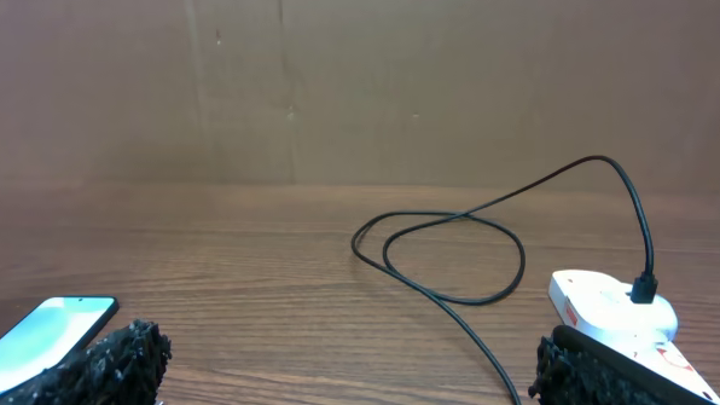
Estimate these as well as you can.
Find the distance between pixel (307, 32) and the camera. In cm, please. Round it. Just the number. Answer: 55
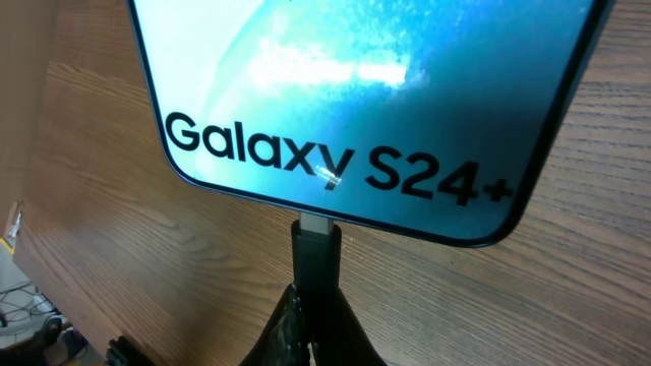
Find the distance between pixel (598, 131) and the camera. In cm, please. Round it. Just the number. Answer: 23
